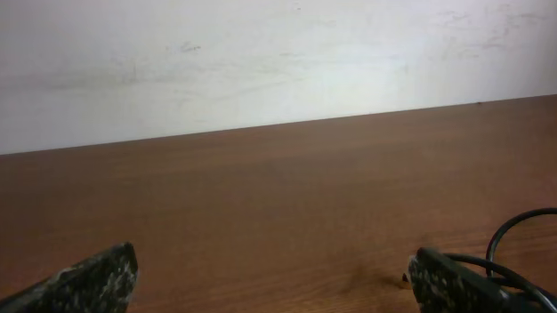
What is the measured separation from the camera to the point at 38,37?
0.497 m

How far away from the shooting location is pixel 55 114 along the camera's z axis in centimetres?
55.9

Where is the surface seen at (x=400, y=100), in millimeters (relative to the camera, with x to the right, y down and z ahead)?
(284, -131, 668)

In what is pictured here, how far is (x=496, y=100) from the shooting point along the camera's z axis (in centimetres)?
71.3

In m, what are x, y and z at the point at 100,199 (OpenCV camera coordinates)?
(-0.262, 0.064, 0.424)

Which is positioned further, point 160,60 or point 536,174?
point 160,60

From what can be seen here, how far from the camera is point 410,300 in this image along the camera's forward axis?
0.263m

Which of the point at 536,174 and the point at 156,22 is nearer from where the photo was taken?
the point at 536,174

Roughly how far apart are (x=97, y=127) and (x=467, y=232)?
65.6cm

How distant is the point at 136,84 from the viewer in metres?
0.557

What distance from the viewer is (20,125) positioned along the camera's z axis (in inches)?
21.97

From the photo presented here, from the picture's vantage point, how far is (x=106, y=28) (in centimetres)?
50.6

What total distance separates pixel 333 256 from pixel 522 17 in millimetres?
700

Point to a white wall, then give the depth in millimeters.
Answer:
[262,60], 575 millimeters

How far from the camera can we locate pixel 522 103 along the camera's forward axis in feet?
2.256

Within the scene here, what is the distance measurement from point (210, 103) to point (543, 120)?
69.5 centimetres

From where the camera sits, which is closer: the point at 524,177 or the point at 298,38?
the point at 524,177

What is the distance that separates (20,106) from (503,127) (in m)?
0.941
